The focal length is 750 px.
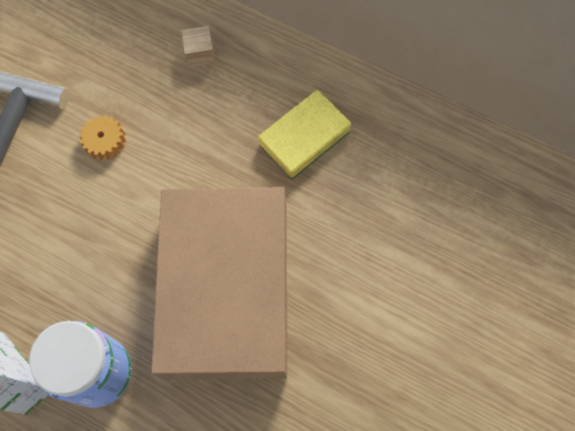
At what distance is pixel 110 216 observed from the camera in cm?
90.2

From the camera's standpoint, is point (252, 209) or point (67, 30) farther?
point (67, 30)

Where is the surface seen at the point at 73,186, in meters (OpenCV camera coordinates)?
(-0.262, -0.036, 0.916)

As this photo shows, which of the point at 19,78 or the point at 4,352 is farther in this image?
the point at 19,78

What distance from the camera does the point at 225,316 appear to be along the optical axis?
2.616 ft

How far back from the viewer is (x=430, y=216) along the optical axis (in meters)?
0.888

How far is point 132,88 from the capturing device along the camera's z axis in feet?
3.138

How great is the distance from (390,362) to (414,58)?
49.7cm

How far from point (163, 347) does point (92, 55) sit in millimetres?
413

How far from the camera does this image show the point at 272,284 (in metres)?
0.807

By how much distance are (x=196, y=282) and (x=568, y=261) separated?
1.399 feet

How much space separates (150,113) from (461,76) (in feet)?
1.515

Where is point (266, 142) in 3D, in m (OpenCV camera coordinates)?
(-0.025, -0.088, 0.899)

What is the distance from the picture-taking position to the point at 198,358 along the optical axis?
2.573 ft

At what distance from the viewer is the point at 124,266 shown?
88.2 centimetres

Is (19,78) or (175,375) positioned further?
(19,78)

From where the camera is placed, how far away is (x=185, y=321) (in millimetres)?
797
